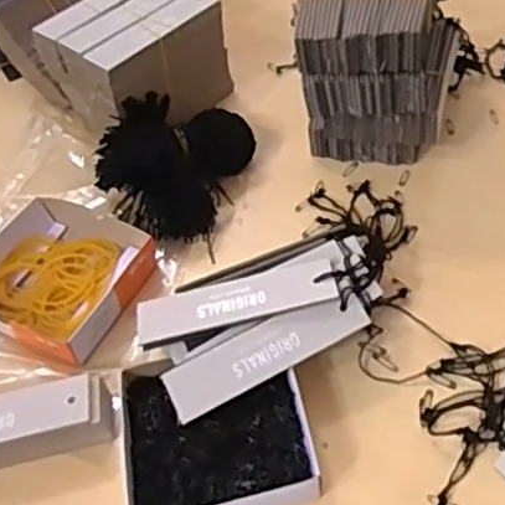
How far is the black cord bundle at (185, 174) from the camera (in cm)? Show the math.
Edges: (215, 107), (157, 241)
Real size ≈ 11.7 cm
Size in the image = √((215 - 157)² + (241 - 107)²) = 146 px
Focal length ≈ 720 px
Distance from the camera = focal length · real size / size in the image = 720 · 11.7 / 146 = 57.7 cm
